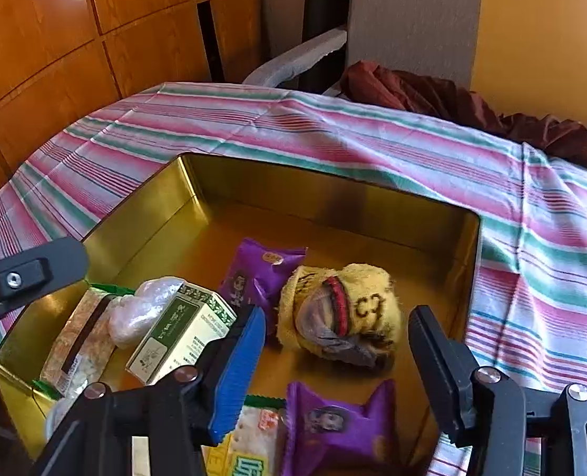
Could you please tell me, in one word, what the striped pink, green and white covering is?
Tablecloth

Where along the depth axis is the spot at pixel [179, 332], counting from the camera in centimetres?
17.2

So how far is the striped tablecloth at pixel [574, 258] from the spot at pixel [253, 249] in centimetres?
26.2

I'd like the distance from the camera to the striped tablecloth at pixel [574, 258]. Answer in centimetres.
19.8

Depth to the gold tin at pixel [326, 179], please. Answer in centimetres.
23.6

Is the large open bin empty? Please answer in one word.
No

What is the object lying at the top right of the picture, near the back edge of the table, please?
It is a crumpled dark red-brown cloth.

